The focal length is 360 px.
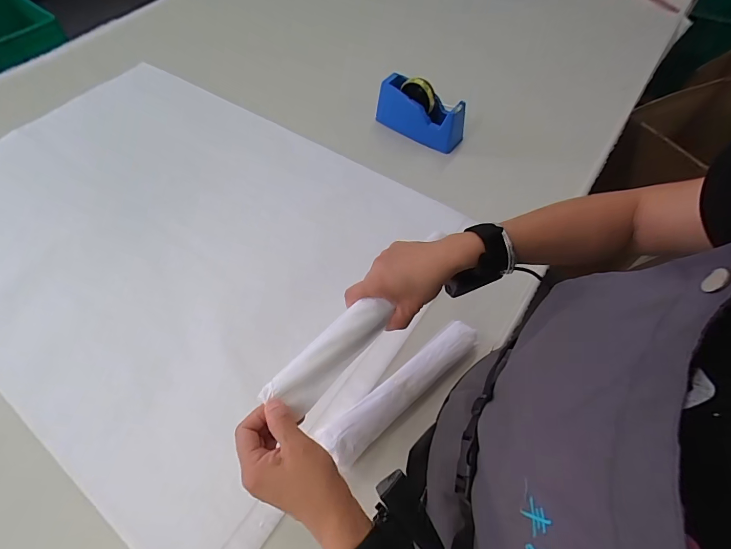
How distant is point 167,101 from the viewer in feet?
2.98

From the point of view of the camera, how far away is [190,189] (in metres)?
0.76

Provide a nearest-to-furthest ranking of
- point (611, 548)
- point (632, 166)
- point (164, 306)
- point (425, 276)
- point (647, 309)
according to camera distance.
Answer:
1. point (611, 548)
2. point (647, 309)
3. point (425, 276)
4. point (164, 306)
5. point (632, 166)

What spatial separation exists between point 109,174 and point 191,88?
1.075ft

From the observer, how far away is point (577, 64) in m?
1.22

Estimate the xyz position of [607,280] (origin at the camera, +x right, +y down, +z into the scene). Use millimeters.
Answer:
(176, 5, 265)

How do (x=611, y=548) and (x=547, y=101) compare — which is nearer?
(x=611, y=548)

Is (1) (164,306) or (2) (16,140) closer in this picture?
(1) (164,306)

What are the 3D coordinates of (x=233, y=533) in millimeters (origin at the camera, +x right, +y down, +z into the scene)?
(-167, 327, 459)

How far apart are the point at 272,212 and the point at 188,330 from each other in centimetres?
28.3

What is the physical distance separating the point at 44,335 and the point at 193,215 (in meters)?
0.32

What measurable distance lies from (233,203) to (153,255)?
0.18 meters

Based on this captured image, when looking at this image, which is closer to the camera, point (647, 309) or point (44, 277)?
point (647, 309)

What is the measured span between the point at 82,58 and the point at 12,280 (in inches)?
31.48

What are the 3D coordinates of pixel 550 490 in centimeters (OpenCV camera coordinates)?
(9.7, 11.3, 19.0)

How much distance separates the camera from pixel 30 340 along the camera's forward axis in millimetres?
611

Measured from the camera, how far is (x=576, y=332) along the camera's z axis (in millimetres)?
245

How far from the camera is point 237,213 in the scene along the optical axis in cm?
73.5

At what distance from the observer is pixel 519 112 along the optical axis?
1.27 metres

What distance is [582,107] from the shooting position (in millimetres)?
1269

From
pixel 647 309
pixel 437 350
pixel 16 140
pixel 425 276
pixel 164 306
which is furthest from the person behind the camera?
pixel 16 140

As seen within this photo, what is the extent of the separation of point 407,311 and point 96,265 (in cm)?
62.9

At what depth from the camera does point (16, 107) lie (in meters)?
1.08
